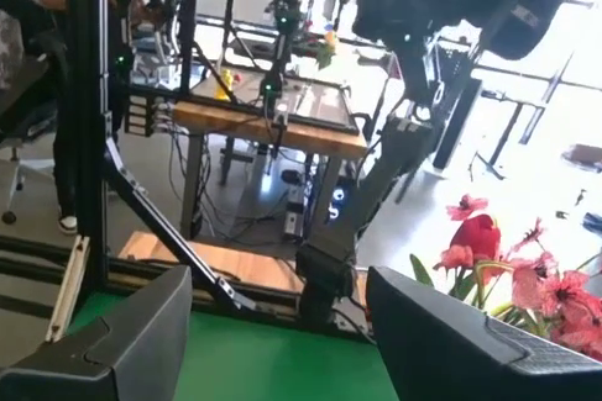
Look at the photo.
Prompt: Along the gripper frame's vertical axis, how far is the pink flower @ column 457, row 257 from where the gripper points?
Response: down: 72 mm

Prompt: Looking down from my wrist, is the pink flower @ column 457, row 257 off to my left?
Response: no

